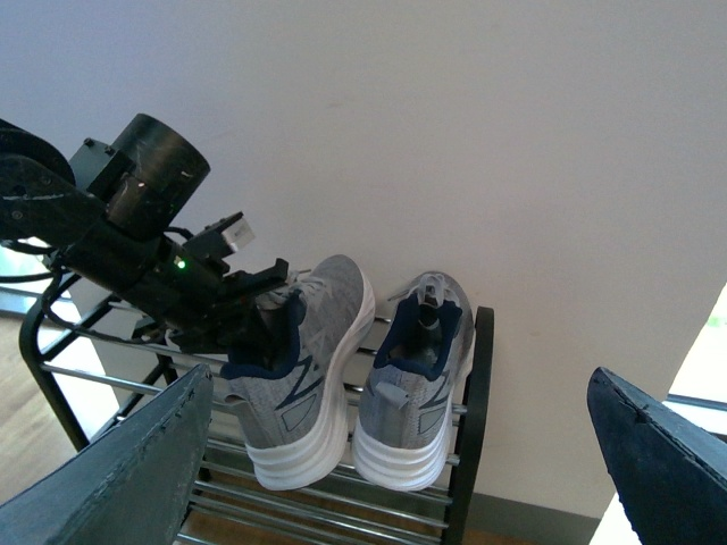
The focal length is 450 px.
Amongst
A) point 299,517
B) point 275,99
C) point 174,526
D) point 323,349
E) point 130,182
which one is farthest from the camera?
point 299,517

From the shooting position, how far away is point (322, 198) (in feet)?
1.79

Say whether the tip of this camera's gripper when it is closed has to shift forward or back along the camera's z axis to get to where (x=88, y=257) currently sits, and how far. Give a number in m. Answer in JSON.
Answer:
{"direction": "forward", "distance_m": 0.183}

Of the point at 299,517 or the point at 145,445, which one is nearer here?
the point at 145,445

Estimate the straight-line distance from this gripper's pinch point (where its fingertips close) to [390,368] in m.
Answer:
0.25

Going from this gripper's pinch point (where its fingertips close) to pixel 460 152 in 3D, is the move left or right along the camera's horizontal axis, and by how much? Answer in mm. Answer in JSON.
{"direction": "right", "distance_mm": 95}

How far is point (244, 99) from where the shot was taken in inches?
19.86

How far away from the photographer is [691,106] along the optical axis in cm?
41.2

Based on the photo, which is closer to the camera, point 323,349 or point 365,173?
point 323,349

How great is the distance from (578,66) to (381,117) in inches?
7.62

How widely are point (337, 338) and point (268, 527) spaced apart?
627mm

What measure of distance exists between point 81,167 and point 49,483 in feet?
0.94

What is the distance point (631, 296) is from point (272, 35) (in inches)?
19.33

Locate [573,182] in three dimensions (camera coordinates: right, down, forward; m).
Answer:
(0.219, -0.100, 0.470)

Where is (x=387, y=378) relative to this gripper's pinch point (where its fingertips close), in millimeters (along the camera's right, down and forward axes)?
(10, 53, 239)

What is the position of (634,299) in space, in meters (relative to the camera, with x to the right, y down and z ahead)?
(0.315, 0.025, 0.522)

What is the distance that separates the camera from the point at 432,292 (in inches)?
17.55

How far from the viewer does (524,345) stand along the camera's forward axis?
0.59 metres

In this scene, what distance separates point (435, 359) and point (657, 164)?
0.30 m

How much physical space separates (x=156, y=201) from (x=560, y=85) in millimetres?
374

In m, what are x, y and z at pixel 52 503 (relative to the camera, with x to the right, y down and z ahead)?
(-0.042, 0.031, 0.061)

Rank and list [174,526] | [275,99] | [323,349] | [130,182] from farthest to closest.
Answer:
[275,99], [323,349], [130,182], [174,526]

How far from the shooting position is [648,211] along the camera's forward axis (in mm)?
469

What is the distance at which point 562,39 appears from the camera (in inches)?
16.02

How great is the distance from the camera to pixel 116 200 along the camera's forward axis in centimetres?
28.7

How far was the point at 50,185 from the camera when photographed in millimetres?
255

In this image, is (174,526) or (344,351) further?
(344,351)
